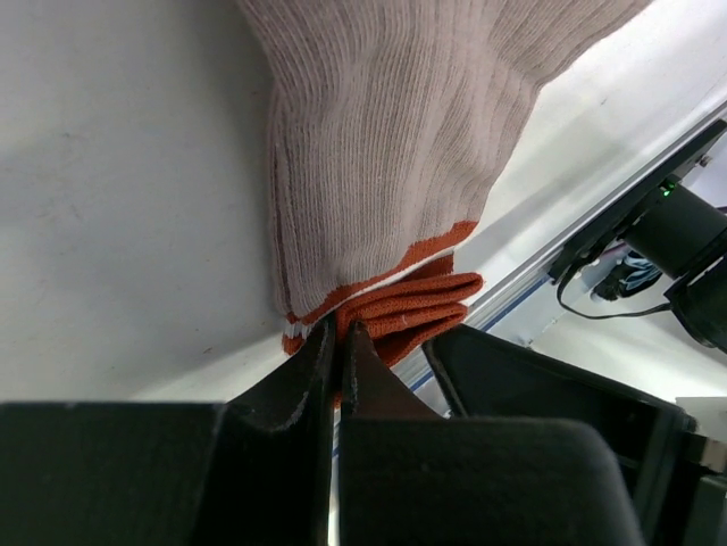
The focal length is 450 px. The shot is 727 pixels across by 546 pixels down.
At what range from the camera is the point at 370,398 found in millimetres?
81

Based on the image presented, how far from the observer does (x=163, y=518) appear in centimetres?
2.9

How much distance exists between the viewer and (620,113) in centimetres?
20.3

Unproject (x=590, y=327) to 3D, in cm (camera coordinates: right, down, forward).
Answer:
(61.3, 13.7, 118.6)

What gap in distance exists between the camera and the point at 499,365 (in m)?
0.166

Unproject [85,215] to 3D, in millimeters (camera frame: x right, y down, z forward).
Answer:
(-43, -9, 69)

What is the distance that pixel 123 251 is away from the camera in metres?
0.079

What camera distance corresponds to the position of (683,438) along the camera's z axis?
149 millimetres

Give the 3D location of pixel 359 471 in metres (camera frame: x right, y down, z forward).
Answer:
(0.000, 0.014, 0.031)

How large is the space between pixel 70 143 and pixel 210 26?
0.025 meters

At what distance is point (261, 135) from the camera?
8.0 centimetres

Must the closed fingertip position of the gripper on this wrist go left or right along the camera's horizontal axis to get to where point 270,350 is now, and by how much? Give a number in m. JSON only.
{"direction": "left", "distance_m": 0.024}

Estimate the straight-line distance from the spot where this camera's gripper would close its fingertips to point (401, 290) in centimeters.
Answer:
2.3

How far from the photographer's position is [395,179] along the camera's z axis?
0.111 m

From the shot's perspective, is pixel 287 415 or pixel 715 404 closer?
pixel 287 415

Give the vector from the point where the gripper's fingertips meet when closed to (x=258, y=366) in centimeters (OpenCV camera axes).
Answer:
(-2.9, 1.3, 0.2)

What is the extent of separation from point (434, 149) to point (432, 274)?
2.24 inches

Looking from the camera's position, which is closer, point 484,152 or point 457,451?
point 457,451

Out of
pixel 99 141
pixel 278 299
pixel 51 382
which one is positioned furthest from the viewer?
pixel 278 299

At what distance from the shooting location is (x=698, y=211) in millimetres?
350

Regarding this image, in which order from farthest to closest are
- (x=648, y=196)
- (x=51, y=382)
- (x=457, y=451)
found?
(x=648, y=196)
(x=51, y=382)
(x=457, y=451)

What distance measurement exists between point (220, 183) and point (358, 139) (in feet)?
0.102

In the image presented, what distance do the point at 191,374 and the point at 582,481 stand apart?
0.116 metres

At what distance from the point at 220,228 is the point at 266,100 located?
28 mm

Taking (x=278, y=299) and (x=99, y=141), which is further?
(x=278, y=299)

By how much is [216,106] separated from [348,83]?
25 mm

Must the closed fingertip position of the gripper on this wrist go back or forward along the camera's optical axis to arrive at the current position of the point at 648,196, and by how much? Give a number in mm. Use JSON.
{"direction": "forward", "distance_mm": 206}
